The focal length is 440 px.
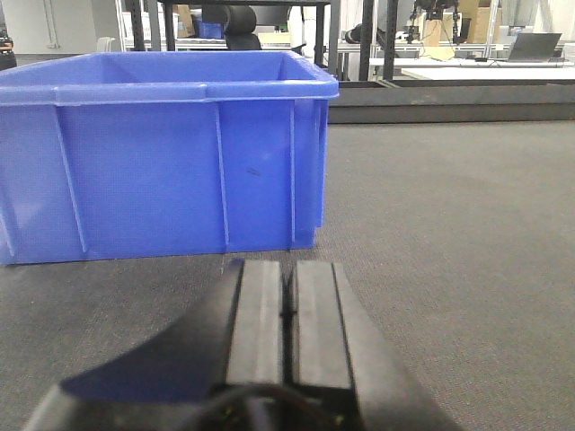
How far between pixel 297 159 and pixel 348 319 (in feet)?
1.070

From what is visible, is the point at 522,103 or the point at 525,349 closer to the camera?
the point at 525,349

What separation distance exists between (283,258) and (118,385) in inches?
14.38

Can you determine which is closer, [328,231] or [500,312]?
[500,312]

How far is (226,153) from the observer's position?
15.96 inches

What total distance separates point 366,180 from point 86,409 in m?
0.623

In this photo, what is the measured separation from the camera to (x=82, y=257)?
43.0cm

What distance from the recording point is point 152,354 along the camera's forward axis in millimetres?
77

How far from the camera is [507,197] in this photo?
0.603 metres

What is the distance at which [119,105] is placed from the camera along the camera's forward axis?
0.378 metres

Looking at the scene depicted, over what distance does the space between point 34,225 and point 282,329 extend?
0.396 metres

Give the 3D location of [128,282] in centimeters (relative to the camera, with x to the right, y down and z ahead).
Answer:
(-13.1, 7.8, 39.7)

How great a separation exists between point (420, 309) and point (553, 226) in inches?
10.26

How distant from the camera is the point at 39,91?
0.361m

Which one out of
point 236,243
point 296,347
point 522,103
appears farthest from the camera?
point 522,103

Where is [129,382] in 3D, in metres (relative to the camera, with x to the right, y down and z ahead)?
(-0.022, 0.029, 0.068)

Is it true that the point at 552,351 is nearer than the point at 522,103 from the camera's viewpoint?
Yes

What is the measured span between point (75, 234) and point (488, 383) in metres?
0.361

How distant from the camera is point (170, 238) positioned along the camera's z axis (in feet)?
1.420

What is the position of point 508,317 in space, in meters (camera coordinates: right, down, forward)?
(0.182, 0.096, 0.350)

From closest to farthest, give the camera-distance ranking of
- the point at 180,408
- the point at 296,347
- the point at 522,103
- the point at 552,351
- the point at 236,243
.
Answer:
the point at 180,408
the point at 296,347
the point at 552,351
the point at 236,243
the point at 522,103

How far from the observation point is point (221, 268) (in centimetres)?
42.1

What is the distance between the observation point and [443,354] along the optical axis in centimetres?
31.0
